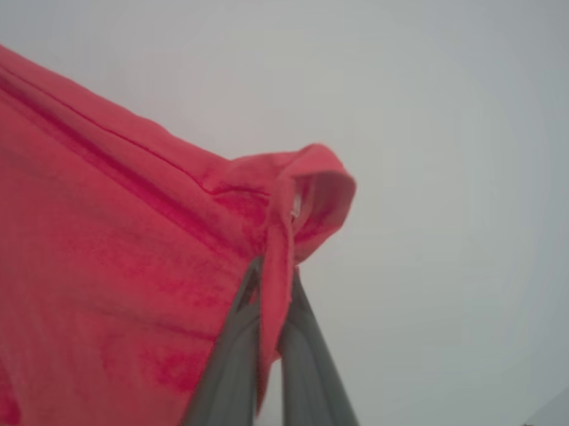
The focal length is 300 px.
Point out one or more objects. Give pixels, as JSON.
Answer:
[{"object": "garment", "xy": [55, 236]}]

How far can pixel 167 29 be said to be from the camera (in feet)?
1.051

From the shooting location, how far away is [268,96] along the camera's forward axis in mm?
351

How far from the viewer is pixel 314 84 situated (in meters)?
0.354

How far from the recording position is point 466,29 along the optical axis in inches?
13.80

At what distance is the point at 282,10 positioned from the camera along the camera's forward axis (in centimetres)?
33.1

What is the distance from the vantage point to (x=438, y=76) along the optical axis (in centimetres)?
35.6

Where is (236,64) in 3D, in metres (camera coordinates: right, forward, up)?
(-0.055, 0.338, 0.168)

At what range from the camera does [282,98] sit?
1.161ft

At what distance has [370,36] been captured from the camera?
1.129 ft
